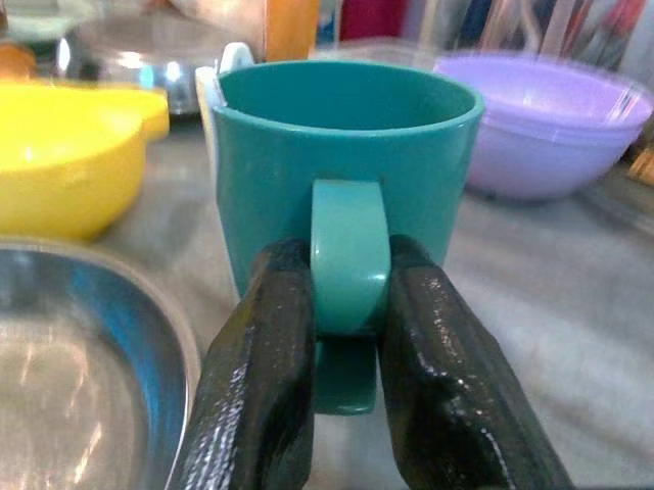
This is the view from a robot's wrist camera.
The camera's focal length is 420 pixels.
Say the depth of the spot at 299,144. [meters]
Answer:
Roughly 0.096 meters from the viewpoint.
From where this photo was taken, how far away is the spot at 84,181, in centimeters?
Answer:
17.2 centimeters.
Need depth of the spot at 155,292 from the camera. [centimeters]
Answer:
The camera is 14.4 centimeters from the spot at 155,292.
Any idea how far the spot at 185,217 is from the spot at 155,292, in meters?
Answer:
0.106 meters or so.
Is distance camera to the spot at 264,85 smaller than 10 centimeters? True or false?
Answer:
false
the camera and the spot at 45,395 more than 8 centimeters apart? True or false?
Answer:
true
